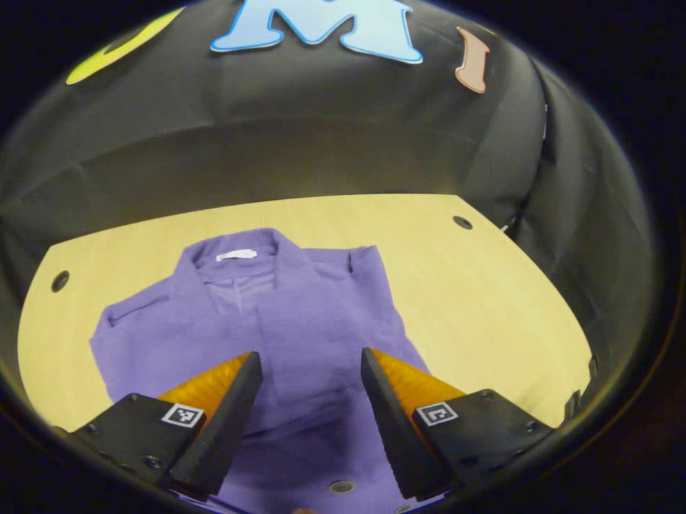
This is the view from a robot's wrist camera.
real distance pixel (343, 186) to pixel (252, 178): 19.4 centimetres.
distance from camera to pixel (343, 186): 47.9 centimetres.
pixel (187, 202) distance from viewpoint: 37.0 centimetres.
